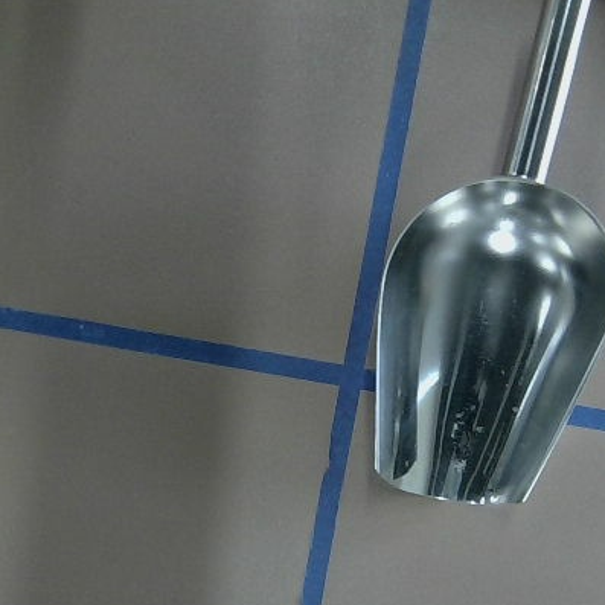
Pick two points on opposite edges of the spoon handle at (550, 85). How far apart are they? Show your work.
Physical span ~ 1.6 cm
Edges: (528, 80), (568, 89)
Span in the image = sqrt((568 - 528)**2 + (89 - 80)**2) = 41 px
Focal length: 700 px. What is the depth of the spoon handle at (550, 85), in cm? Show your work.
Depth = focal length * physical span / span in the image = 700 * 1.6 / 41 = 27.3 cm
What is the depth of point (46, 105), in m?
0.318
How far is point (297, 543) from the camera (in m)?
0.332
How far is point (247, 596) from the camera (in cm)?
33.3
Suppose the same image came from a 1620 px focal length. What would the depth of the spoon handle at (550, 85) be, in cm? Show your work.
Depth = focal length * physical span / span in the image = 1620 * 1.6 / 41 = 63.2 cm
